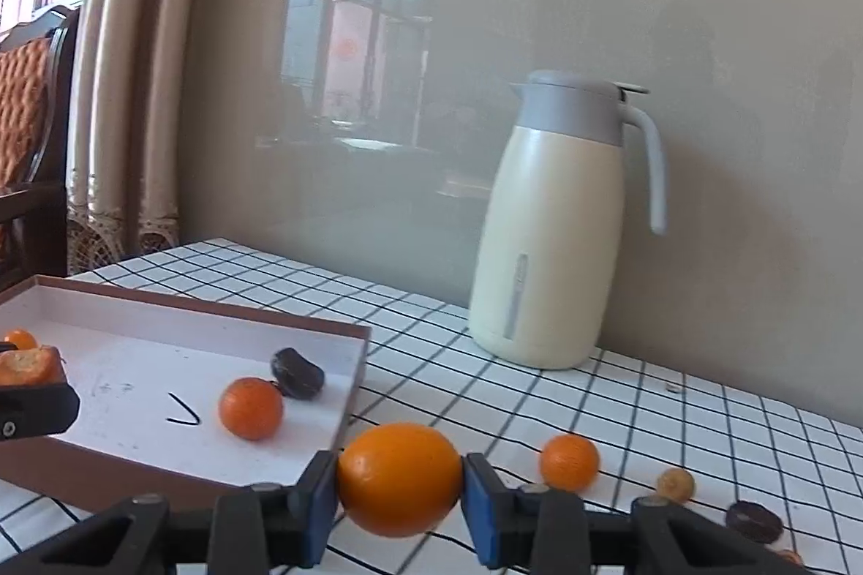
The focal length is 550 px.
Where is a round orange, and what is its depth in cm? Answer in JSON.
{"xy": [399, 478], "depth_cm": 13.2}
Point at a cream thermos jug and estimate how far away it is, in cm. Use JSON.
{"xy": [550, 243], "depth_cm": 46.7}
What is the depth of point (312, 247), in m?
0.752
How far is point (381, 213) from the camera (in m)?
0.691
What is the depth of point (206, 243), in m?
0.767
